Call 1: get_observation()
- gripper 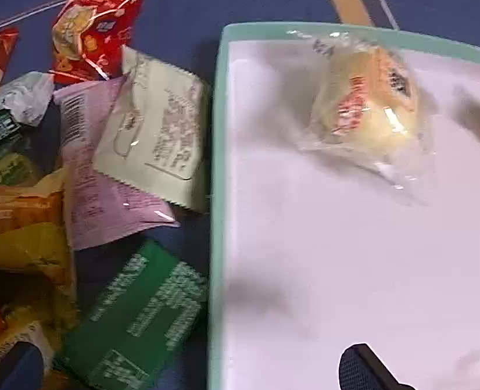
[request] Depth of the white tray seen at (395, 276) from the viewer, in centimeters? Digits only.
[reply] 16.8
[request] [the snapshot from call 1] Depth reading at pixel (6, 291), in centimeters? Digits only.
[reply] 15.1
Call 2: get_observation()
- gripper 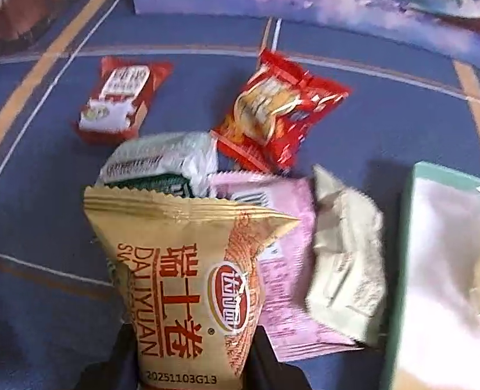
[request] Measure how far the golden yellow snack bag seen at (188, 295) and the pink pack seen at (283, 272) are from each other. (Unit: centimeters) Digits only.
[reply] 8.2
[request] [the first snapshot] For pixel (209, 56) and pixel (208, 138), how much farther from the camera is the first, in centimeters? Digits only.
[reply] 3.7
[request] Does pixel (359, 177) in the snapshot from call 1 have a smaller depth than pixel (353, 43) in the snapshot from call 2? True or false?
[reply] True.
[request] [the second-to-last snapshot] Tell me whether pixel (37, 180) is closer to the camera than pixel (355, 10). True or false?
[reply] True.
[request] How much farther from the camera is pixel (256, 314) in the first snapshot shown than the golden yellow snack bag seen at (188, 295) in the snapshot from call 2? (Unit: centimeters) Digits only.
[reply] 7.4
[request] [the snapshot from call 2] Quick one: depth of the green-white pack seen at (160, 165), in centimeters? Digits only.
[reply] 18.7
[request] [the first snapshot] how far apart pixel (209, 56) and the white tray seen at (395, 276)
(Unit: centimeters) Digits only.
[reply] 17.8
